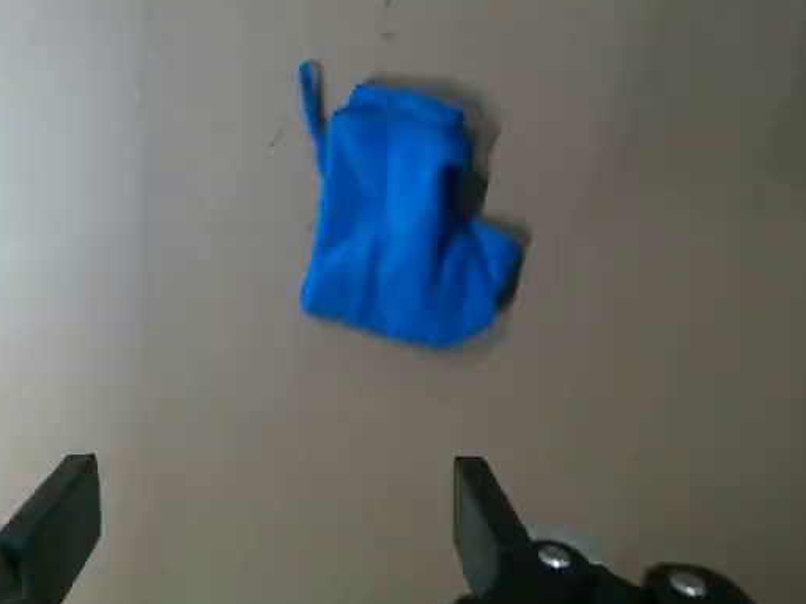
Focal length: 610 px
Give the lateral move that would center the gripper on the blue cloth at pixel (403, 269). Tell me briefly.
About 6 centimeters to the right.
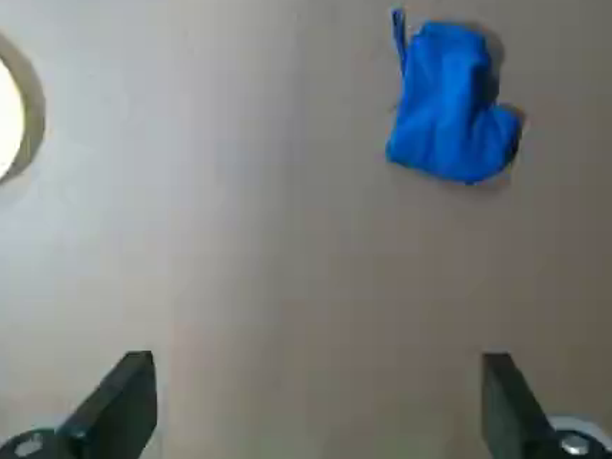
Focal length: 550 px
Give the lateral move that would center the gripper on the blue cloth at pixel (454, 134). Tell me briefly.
About 11 centimeters to the right.
